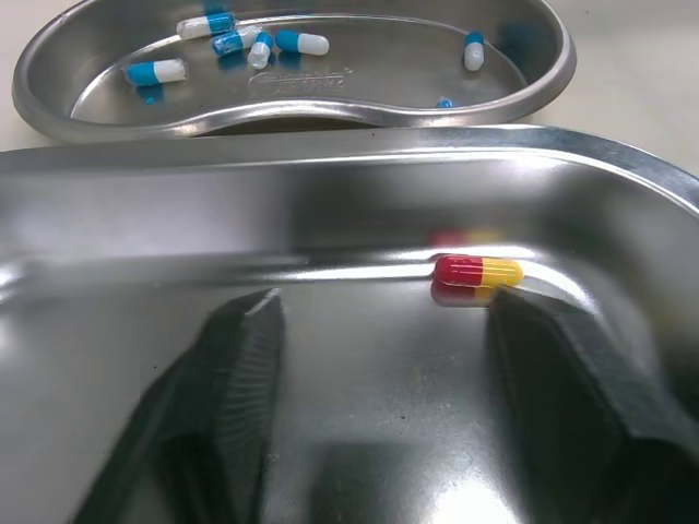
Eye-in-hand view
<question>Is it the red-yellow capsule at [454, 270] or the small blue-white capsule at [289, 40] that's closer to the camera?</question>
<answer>the red-yellow capsule</answer>
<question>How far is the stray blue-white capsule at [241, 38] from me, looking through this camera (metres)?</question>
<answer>0.178 m</answer>
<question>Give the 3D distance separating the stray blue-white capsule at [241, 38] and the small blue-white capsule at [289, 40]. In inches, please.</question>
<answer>0.8 in</answer>
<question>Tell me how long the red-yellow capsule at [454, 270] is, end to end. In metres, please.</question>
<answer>0.021 m</answer>
